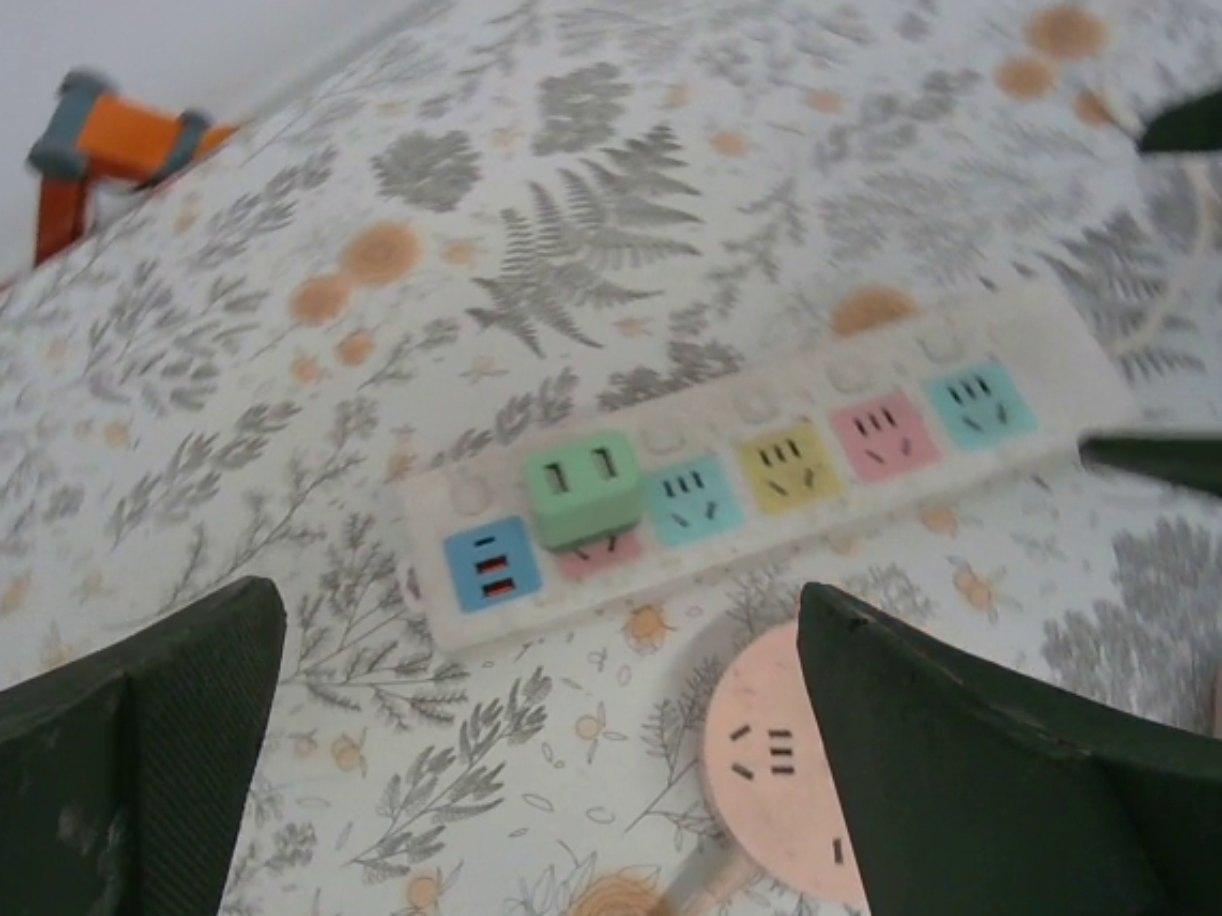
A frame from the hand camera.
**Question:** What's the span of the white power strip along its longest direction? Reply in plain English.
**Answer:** End to end, the white power strip spans about 11.7 inches.

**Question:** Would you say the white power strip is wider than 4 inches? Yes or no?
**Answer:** no

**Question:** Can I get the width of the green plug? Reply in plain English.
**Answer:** The green plug is approximately 1.6 inches in width.

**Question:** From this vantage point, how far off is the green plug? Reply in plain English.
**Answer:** The distance between the lens and the green plug is 11.7 inches.

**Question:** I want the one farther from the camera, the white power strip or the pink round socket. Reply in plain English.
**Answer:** As for the white power strip and the pink round socket, the farther away is the white power strip.

